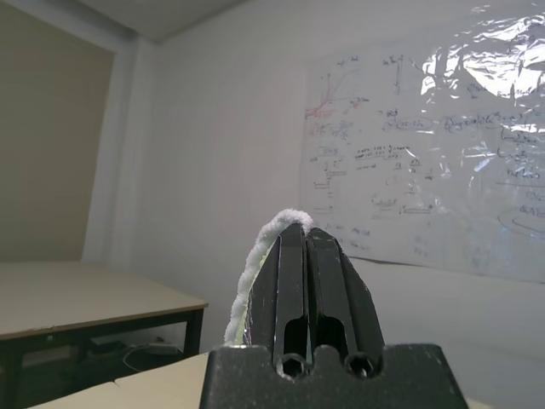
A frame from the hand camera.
Prompt: the point at (484, 114) or the point at (107, 91) nearer to camera
Response: point at (484, 114)

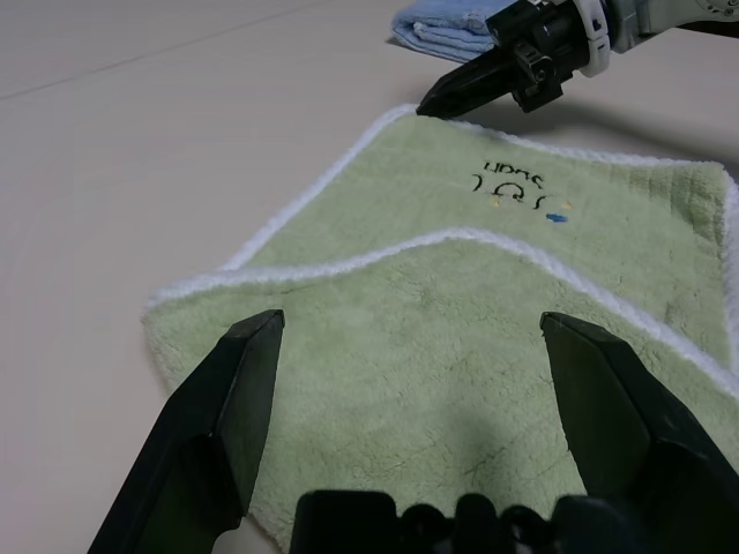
Prompt: the point at (191, 44) or the point at (613, 314) nearer to camera
Response: point at (613, 314)

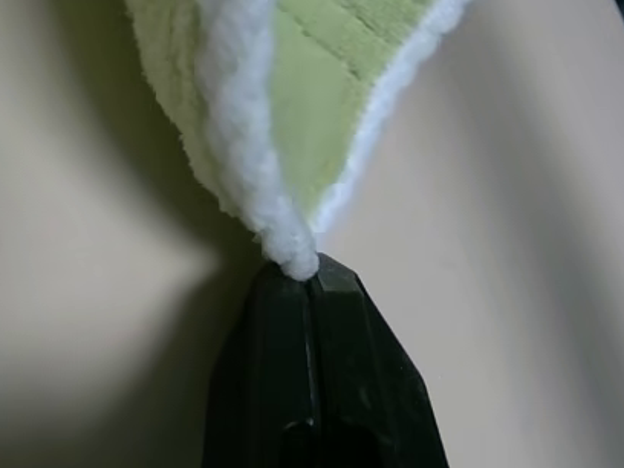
Prompt: the point at (464, 386) or the point at (161, 123) nearer to camera
Response: point at (161, 123)

